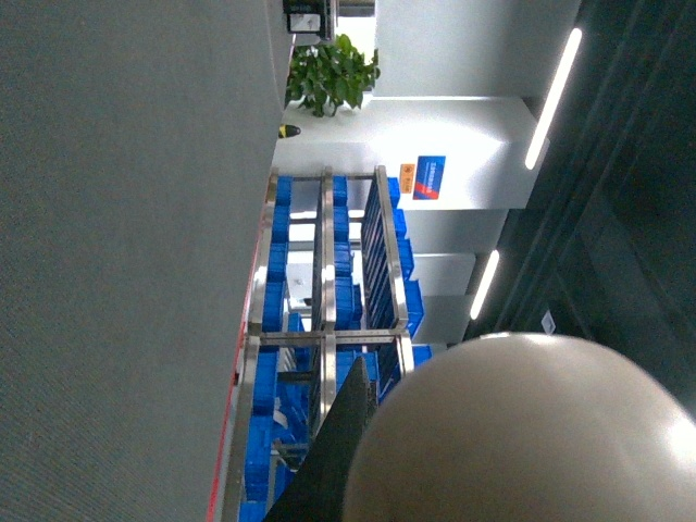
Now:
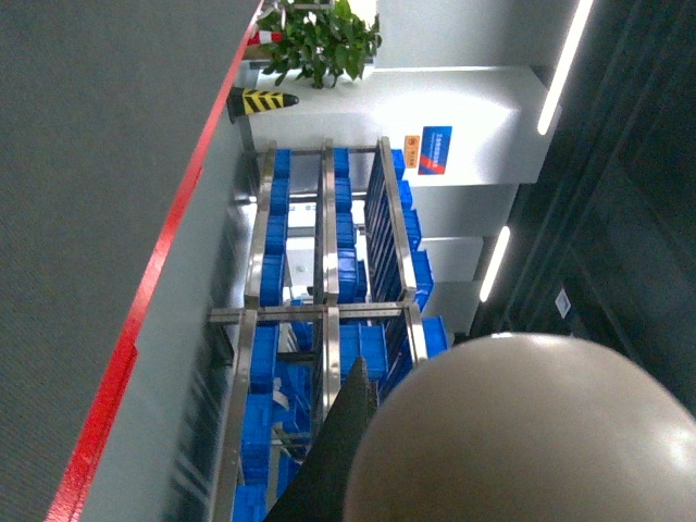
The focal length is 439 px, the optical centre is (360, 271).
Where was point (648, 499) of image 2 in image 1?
on the gripper
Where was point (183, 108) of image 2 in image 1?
[236, 291]
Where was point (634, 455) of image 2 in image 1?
on the gripper
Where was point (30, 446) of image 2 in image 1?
out of view
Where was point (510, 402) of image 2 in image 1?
on the gripper
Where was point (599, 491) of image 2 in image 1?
on the gripper
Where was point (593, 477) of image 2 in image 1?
on the gripper
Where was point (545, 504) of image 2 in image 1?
on the gripper
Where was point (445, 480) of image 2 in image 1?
on the gripper
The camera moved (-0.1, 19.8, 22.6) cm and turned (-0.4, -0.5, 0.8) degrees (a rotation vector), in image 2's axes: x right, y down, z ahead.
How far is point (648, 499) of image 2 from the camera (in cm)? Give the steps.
Same point in image 1: it moves with the camera, so can't triangulate
Estimated depth: about 6.0 cm
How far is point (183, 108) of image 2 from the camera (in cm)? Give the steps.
Same point in image 1: (236, 291)
Lens distortion: small
Corrected for the turn = (236, 291) rotated by (0.4, 0.5, -0.8) degrees = (240, 290)
Parallax in y = 290 - 108 = 182 px
Pixels from centre = 290 - 271 = 19 px
Depth = (focal length * move down - pixels from centre * move ahead) / parallax = (439 * 19.8 - 19 * 22.6) / 182 = (8692.2 - 429.4) / 182 = 8262.8 / 182 = 45.4 cm
